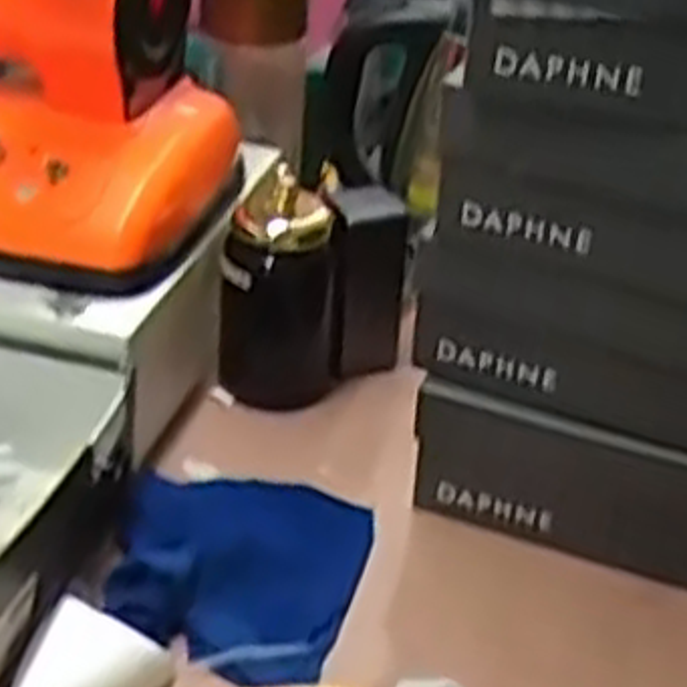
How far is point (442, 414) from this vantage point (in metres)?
0.812

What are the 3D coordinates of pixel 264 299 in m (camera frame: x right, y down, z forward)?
(-0.052, -0.029, 0.895)

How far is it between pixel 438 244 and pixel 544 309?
69mm

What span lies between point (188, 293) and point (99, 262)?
0.254ft

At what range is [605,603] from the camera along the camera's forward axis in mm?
787

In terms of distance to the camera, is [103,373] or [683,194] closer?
[683,194]

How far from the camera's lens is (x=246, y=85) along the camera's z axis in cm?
104.1

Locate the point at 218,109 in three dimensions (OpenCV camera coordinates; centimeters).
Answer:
(-8.6, -16.2, 93.3)

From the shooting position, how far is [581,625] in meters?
0.764

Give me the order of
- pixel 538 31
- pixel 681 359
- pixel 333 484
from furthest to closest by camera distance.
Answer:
1. pixel 333 484
2. pixel 681 359
3. pixel 538 31

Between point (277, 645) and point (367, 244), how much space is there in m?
0.289

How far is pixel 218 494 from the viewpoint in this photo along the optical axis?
814 mm

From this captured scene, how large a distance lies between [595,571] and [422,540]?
4.13 inches

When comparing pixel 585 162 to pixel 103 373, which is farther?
pixel 103 373

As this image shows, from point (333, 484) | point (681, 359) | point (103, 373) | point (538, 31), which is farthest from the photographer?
point (333, 484)

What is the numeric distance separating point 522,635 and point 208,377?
29.1 centimetres

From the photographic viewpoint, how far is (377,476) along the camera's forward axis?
0.874 metres

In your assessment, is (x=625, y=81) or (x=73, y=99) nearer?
(x=625, y=81)

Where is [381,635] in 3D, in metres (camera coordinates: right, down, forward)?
(0.021, 0.159, 0.743)

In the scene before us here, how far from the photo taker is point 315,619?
749 millimetres

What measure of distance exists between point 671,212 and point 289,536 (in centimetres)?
27.8

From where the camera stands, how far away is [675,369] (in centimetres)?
72.6

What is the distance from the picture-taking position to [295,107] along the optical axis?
3.436 feet
